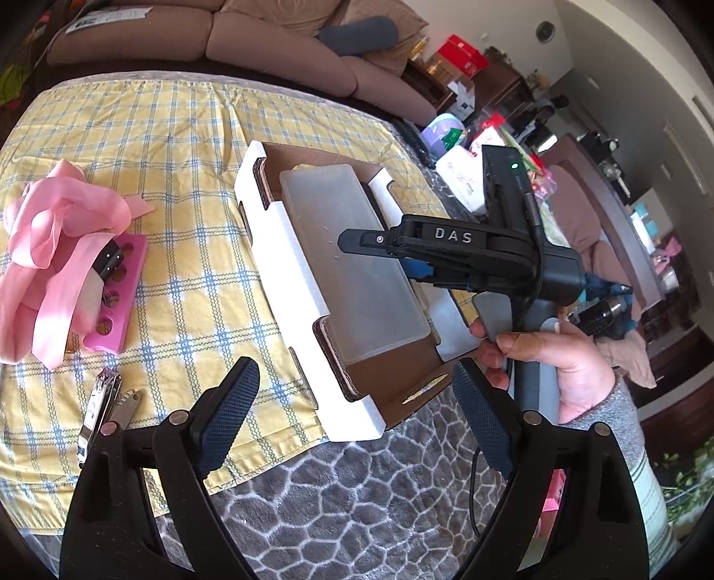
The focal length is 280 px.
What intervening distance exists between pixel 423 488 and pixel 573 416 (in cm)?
15.2

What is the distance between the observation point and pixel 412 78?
1.330 meters

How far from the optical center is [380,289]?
24.0 centimetres

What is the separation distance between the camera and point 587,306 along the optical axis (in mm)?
618

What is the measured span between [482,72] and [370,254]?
264.4 cm

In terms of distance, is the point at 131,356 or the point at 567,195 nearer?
the point at 131,356

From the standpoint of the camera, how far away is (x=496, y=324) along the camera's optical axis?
16.8cm

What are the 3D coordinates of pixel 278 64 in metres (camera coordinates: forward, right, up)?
(0.679, -0.258, 0.755)

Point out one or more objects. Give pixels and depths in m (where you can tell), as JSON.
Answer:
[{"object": "pink ribbon", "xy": [58, 231]}, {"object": "frosted plastic case", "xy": [353, 263], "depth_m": 0.235}, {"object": "grey patterned blanket", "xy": [338, 504], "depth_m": 0.160}, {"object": "yellow checked cloth", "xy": [179, 147], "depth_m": 0.226}, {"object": "shallow cardboard tray", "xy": [286, 249], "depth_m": 0.172}]

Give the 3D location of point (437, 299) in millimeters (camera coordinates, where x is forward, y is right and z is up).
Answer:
(292, 90, -13)

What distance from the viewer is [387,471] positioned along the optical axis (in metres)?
0.196

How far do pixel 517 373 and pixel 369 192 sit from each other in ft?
0.863

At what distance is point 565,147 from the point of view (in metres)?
1.441

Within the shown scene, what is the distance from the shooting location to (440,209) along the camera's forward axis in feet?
1.654

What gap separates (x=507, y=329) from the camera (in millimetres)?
164

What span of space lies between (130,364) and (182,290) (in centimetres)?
6.9

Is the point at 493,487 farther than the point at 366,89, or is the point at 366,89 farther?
the point at 366,89

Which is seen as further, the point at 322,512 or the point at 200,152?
the point at 200,152
